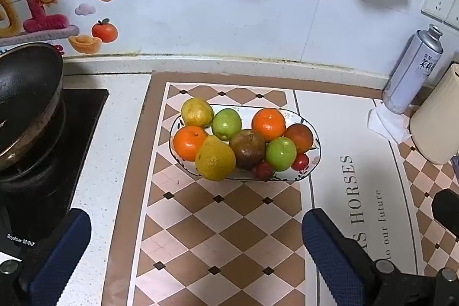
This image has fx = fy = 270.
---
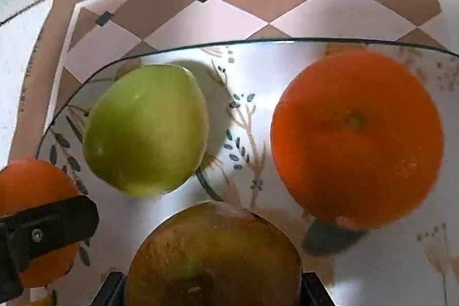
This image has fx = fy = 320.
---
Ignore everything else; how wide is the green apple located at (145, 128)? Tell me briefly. My estimate is 0.057 m.
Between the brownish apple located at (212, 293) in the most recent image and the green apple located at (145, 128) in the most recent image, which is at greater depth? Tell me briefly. It's the green apple.
